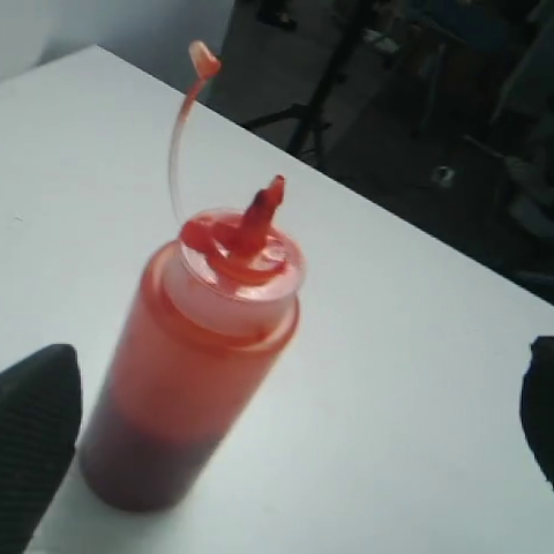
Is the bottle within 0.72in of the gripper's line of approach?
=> No
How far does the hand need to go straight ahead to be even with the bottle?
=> 3.4in
